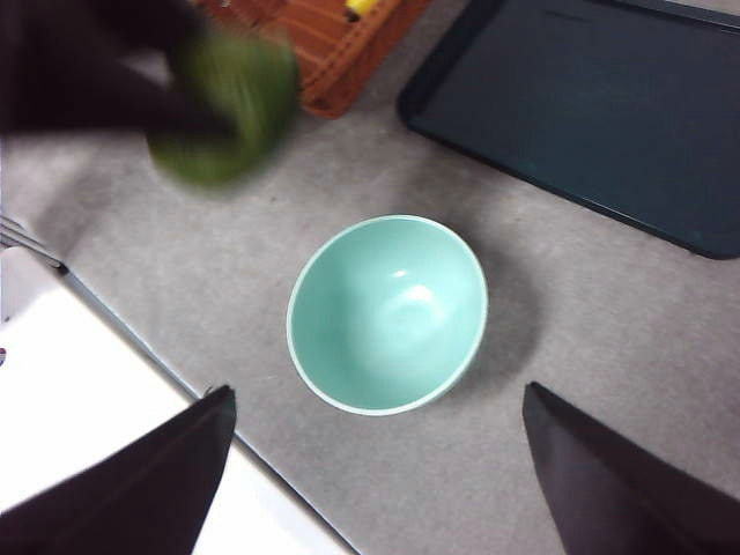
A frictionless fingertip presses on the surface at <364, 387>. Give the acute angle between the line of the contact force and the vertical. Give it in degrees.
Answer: around 61°
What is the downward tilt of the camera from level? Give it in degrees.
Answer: around 60°
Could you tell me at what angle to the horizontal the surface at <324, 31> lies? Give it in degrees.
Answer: around 3°
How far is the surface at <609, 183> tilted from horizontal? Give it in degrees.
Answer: around 1°
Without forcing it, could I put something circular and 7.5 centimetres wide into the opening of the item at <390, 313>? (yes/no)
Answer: yes
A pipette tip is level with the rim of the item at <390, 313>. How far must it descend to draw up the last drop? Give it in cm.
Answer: around 5.3 centimetres
